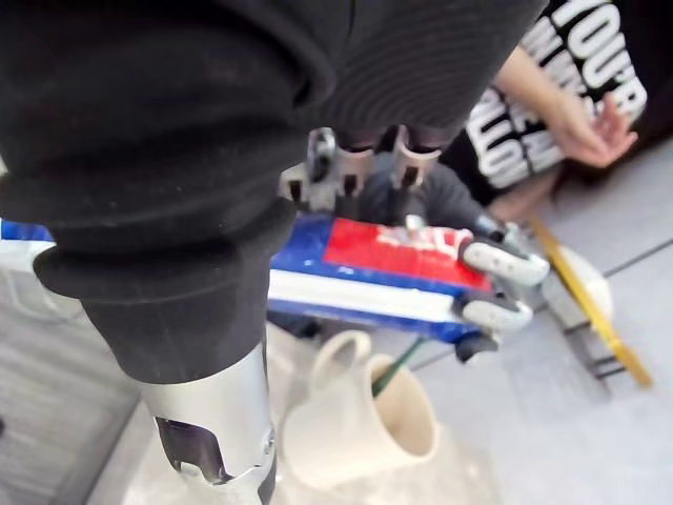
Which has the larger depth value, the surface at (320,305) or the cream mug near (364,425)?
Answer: The cream mug near (364,425)
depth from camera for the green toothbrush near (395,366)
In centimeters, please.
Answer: About 32.4 centimeters
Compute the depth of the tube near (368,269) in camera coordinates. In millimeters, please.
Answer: About 157 millimeters
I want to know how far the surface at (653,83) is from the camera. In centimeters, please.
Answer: About 51.1 centimeters
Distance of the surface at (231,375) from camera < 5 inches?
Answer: Yes
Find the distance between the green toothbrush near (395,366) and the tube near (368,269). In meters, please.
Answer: About 0.202 meters
